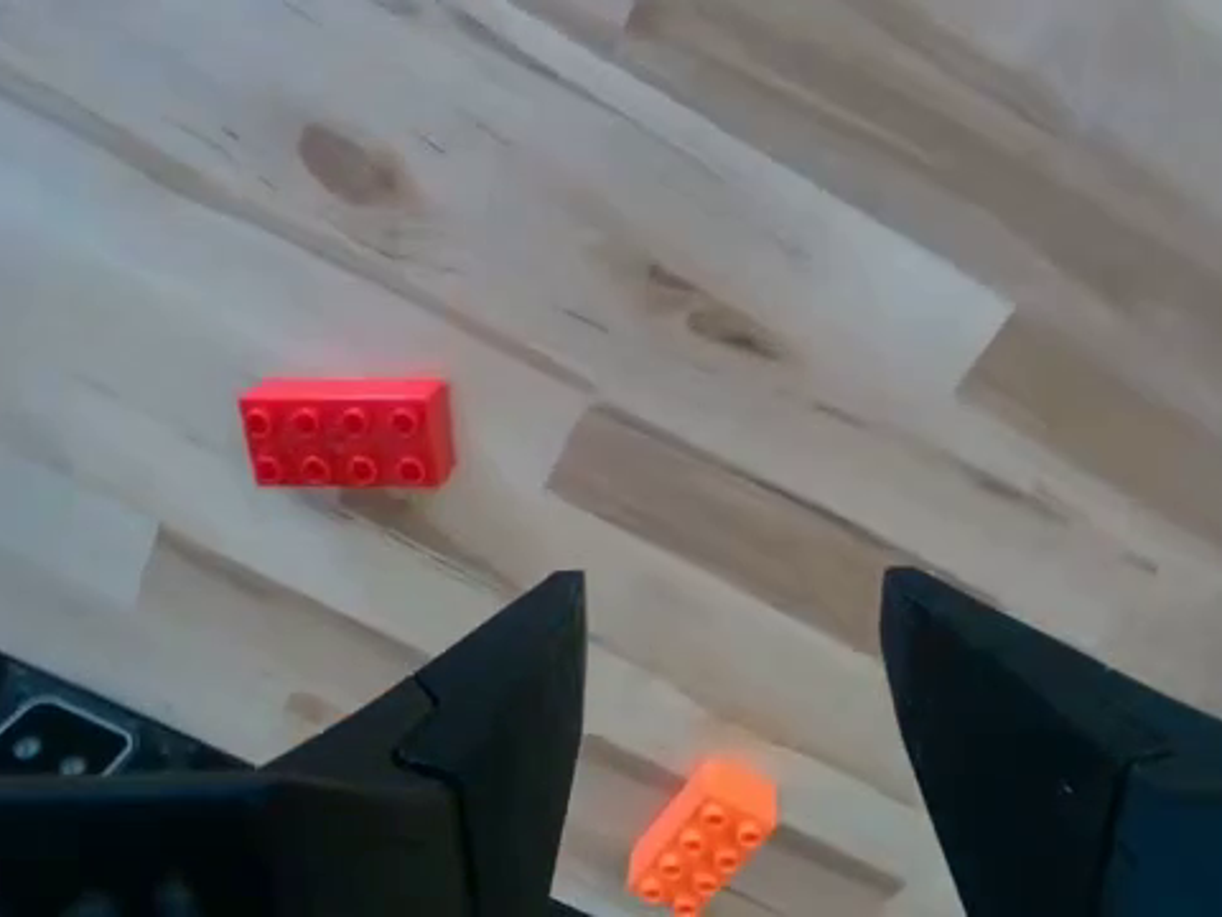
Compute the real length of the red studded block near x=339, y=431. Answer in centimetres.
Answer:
6.6 centimetres
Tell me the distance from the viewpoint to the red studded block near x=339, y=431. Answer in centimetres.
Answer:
27.0 centimetres
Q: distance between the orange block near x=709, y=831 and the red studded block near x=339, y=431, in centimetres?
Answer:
20.5 centimetres
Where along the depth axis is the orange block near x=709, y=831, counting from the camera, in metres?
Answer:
0.323 metres
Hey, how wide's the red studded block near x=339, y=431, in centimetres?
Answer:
3.6 centimetres
